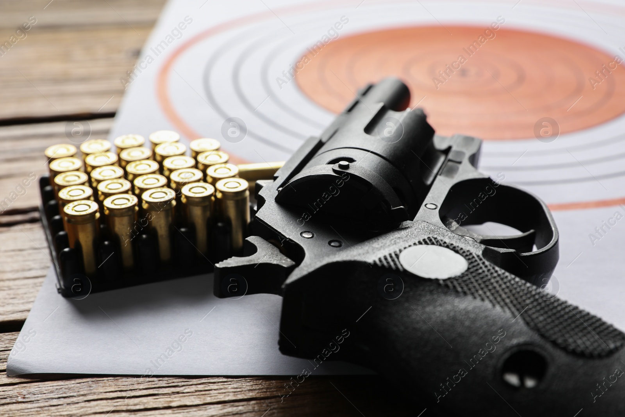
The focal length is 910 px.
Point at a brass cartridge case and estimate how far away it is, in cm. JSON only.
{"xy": [122, 223], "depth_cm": 25.4}
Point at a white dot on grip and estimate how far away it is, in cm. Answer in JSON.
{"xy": [433, 261], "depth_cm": 20.5}
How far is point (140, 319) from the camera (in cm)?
24.6
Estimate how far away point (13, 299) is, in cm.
25.4
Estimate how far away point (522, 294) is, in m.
0.20
